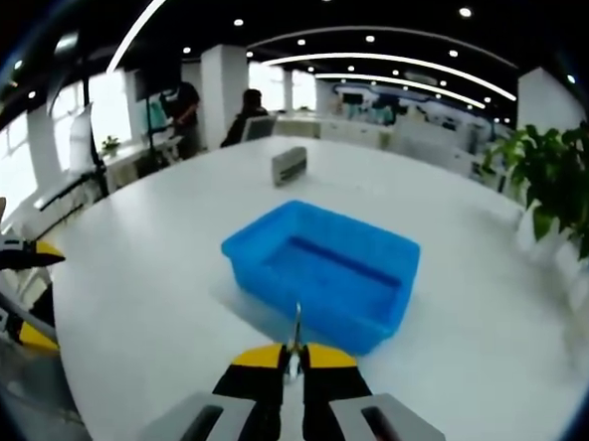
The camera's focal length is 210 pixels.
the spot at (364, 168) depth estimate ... 23.7 inches
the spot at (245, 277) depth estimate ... 7.5 inches
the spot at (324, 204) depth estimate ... 15.1 inches
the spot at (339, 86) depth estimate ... 199.0 inches
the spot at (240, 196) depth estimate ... 16.4 inches
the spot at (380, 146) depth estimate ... 93.9 inches
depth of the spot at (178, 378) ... 4.6 inches
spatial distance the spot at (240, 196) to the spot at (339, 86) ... 242.9 inches
